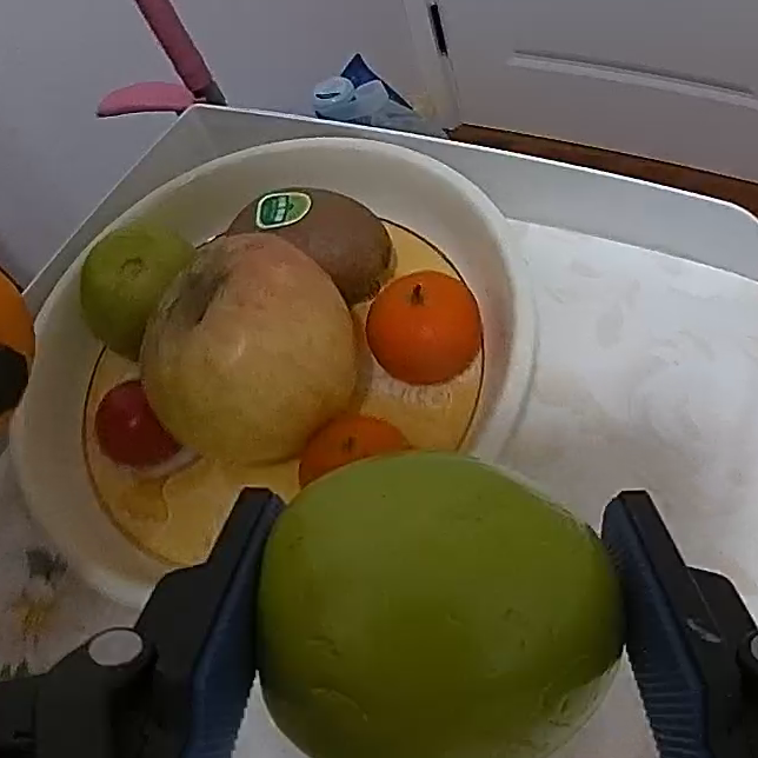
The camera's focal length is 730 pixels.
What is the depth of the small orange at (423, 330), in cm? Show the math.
True span ≈ 3.6 cm
Edges: (412, 274), (434, 382)
Span in the image = sqrt((434 - 412)^2 + (382 - 274)^2) = 110 px
Distance = focal length * true span / span in the image = 730 * 3.6 / 110 = 23.9 cm
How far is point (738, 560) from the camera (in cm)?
19.8
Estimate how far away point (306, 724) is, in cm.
8.5
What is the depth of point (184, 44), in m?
0.446
